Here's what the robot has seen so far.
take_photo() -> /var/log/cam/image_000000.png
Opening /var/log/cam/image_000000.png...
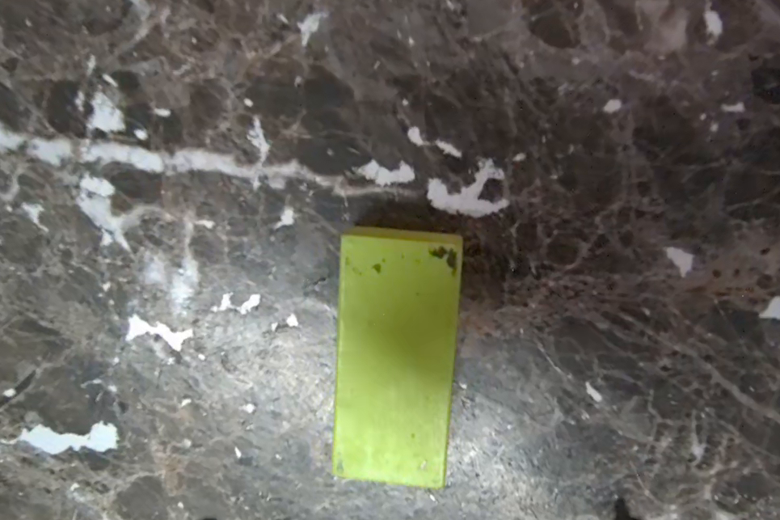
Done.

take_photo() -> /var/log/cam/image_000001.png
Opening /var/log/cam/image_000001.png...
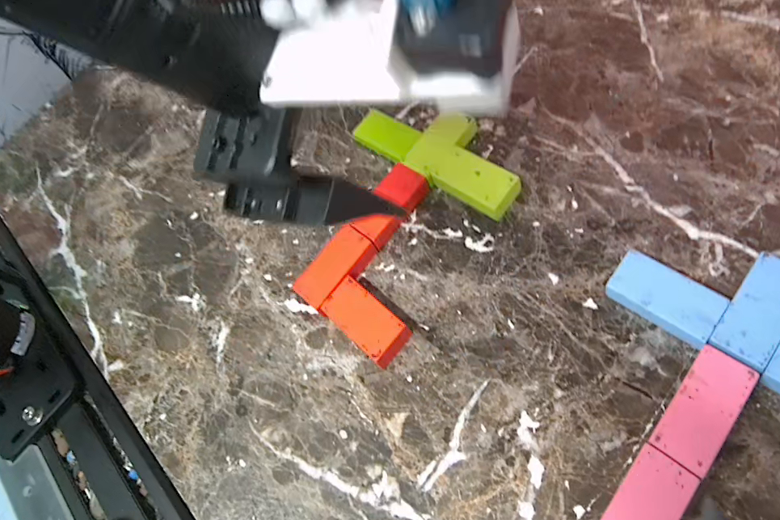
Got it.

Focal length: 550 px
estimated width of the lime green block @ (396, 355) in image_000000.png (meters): 0.029
